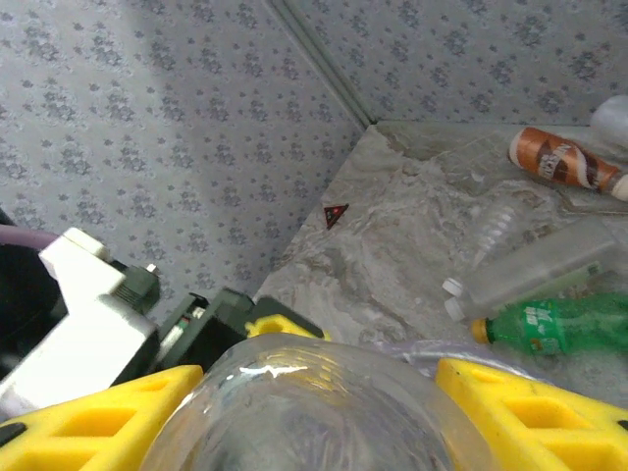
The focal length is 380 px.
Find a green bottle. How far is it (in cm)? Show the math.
Location: (548, 326)
Opposite edges: (549, 299), (551, 353)
Apparent size = √((551 − 549)² + (353 − 299)²) = 54 px
Physical size ≈ 5.8 cm
Distance = focal length × physical size ÷ apparent size = 380 × 5.8 ÷ 54 = 40.8 cm
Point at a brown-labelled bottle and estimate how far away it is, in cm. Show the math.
Location: (550, 156)
Opposite edges: (565, 183), (579, 145)
Apparent size = √((579 − 565)² + (183 − 145)²) = 40 px
Physical size ≈ 5.1 cm
Distance = focal length × physical size ÷ apparent size = 380 × 5.1 ÷ 40 = 48.4 cm
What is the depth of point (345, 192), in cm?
83.8
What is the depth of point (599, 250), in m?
0.422
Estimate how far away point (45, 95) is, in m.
0.579
